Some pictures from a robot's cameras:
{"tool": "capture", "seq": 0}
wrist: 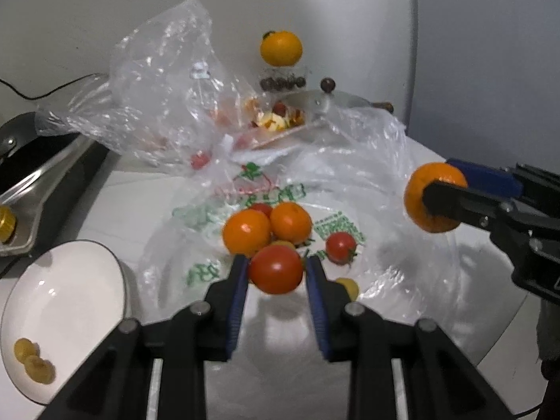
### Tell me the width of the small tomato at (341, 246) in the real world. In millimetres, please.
about 28 mm

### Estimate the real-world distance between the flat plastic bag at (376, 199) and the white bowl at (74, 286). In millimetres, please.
about 345 mm

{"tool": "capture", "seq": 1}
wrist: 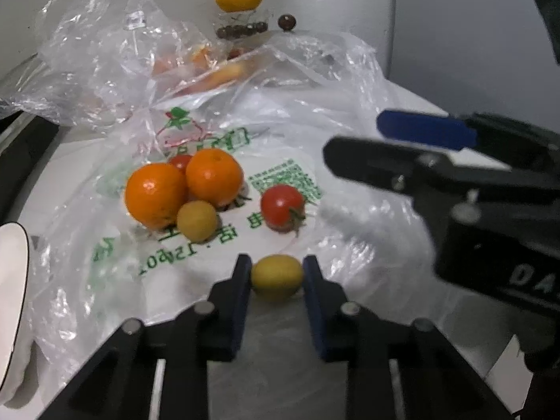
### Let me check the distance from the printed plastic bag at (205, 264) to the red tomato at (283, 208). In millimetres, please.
about 57 mm

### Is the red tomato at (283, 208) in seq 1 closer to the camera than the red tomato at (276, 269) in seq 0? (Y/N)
N

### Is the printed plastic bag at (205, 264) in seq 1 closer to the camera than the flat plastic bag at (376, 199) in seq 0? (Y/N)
Y

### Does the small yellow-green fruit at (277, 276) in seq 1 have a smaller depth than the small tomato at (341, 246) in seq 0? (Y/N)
Y

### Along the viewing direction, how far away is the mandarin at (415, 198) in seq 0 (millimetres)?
about 126 mm

